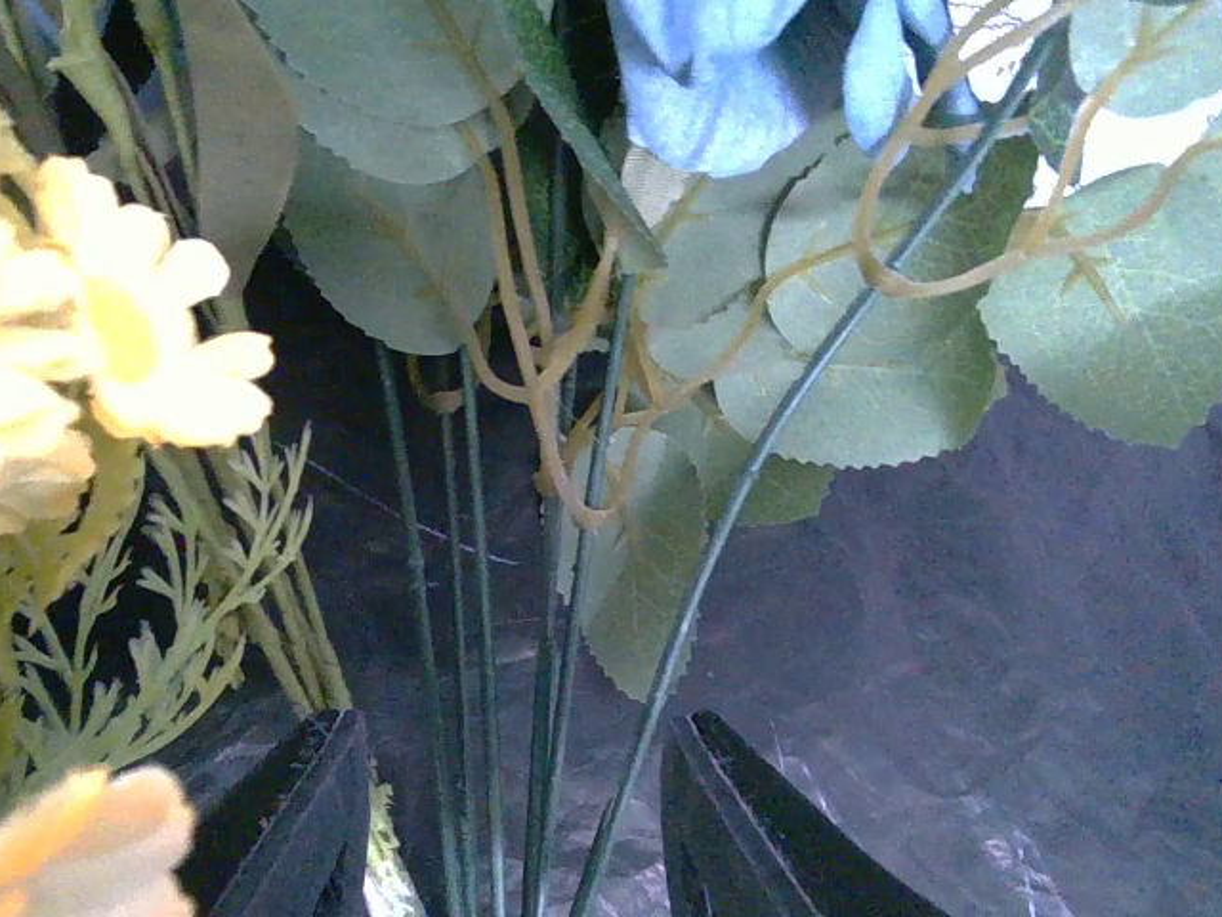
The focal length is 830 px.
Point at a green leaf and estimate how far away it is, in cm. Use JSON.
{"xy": [1116, 319], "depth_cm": 11.6}
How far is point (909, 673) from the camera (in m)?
0.160
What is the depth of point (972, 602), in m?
0.165
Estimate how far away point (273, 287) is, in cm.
15.9
